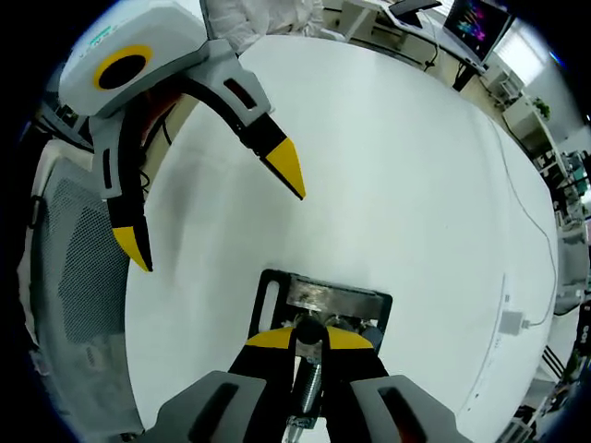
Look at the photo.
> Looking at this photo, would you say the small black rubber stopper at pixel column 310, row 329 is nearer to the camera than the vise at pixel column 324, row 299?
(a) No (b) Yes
b
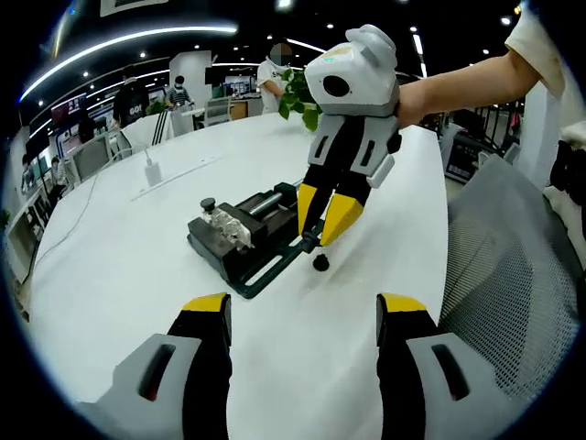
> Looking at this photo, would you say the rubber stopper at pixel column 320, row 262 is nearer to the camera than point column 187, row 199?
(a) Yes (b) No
a
